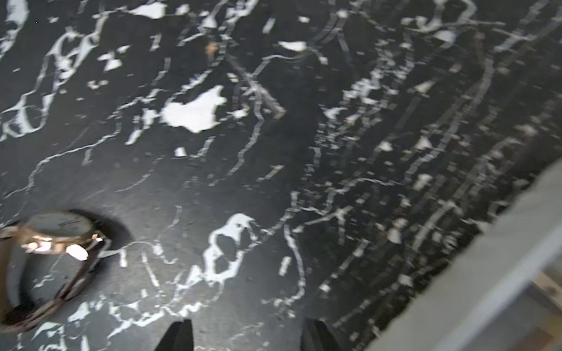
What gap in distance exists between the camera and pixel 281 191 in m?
0.197

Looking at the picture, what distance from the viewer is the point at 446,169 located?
20.0 centimetres

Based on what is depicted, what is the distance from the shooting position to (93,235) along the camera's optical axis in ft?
0.589

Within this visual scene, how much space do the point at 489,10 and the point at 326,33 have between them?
10.1 cm

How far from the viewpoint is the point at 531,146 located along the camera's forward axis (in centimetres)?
20.2

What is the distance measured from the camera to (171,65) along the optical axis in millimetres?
200

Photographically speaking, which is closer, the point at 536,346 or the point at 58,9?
the point at 536,346

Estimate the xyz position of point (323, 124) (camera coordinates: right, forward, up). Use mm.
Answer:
(26, 200, 30)

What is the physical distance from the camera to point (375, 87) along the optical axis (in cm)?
20.2

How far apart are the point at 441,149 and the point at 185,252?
16.5cm

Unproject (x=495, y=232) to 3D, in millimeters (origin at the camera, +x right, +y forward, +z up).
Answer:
(117, 190, -28)

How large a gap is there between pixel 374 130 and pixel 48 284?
222 mm

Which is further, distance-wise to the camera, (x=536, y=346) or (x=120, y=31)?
(x=120, y=31)

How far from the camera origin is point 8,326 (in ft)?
0.570

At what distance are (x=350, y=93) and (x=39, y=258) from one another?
22.0 centimetres

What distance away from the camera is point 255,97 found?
20.0 centimetres

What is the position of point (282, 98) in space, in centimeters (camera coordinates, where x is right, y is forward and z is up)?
(0.0, 20.0, 4.6)

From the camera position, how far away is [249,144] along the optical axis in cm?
19.8

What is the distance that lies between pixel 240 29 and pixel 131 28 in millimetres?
74

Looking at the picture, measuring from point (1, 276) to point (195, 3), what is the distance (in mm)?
200
